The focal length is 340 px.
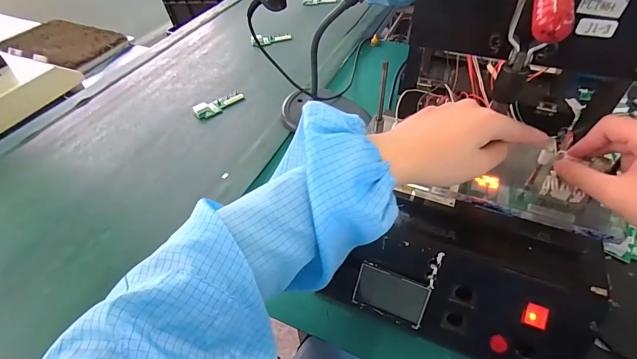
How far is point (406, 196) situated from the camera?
14.72 inches

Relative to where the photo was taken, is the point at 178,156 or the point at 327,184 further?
the point at 178,156

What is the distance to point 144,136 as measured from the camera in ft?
2.03

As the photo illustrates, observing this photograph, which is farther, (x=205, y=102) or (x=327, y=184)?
(x=205, y=102)

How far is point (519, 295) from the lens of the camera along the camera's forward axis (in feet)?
1.05

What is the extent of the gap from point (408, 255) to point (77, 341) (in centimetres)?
27.6

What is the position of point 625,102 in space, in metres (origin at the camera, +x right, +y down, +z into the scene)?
(0.528, -0.133, 0.590)

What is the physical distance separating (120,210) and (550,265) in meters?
0.53

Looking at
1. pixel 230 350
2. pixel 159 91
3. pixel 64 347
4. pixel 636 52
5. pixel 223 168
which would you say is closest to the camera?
pixel 64 347

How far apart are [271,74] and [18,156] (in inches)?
19.03

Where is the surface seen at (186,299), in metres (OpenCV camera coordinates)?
(-0.078, 0.071, 0.202)

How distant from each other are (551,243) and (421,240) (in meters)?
0.12

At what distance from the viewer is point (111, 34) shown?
0.99 m

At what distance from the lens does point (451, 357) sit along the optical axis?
0.35 metres

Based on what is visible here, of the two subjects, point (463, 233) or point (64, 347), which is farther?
point (463, 233)

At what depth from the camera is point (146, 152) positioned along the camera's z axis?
23.01 inches

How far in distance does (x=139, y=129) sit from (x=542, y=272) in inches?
25.61

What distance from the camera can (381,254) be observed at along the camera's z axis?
356mm

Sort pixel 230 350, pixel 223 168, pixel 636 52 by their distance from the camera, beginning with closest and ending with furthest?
pixel 230 350 → pixel 636 52 → pixel 223 168

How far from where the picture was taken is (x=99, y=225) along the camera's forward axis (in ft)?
1.56

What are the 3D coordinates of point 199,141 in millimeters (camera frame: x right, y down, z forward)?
(-209, -67, 602)

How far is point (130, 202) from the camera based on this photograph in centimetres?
50.2

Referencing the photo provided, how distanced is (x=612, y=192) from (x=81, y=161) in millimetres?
691
